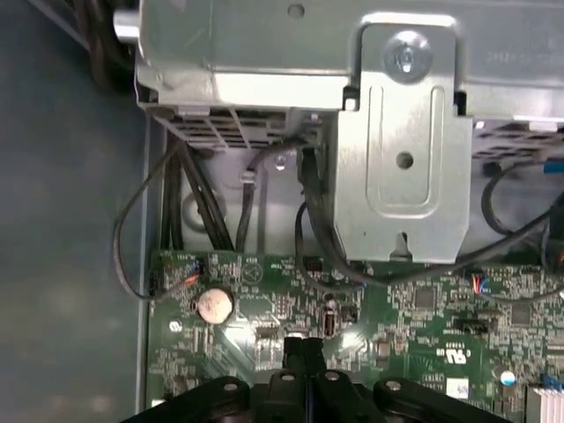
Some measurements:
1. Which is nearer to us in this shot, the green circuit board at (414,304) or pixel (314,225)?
pixel (314,225)
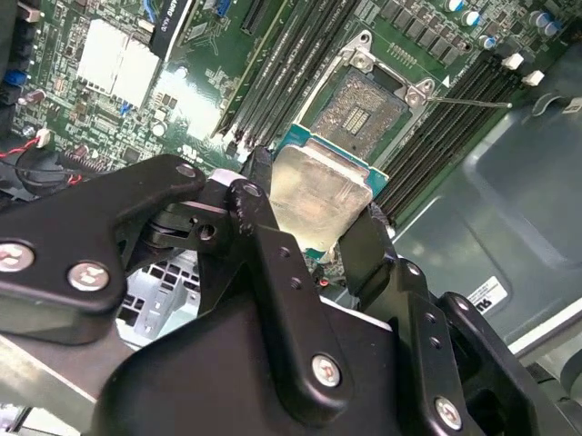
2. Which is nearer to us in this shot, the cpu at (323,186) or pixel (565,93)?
cpu at (323,186)
